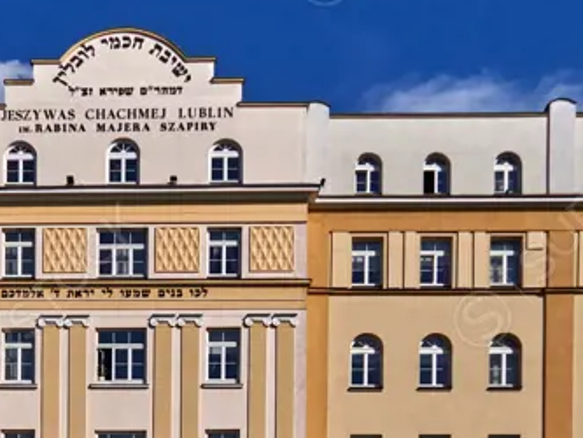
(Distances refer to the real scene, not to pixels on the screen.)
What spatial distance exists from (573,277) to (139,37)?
1483 centimetres

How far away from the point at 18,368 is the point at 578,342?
16.7 m

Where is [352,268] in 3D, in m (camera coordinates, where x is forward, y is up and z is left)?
(41.97, -1.53, -1.84)

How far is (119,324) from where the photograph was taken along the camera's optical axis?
40166 millimetres

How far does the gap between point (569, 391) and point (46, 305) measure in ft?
51.6

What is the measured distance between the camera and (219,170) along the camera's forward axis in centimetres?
4122

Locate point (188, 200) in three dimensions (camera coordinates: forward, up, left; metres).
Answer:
(40.44, 0.55, 3.06)

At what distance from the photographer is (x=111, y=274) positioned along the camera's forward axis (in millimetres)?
40440

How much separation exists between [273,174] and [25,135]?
24.9ft

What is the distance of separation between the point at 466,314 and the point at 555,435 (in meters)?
4.39

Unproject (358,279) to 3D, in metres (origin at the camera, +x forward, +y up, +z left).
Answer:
(42.03, -1.85, -2.00)

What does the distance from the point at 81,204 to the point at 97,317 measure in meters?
3.42

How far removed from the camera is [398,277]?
41721mm

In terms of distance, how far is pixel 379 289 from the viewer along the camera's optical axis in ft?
136

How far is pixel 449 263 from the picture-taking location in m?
42.0

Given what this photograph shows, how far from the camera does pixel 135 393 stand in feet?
132

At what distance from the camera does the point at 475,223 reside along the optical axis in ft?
138

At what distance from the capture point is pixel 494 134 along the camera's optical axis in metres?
43.1
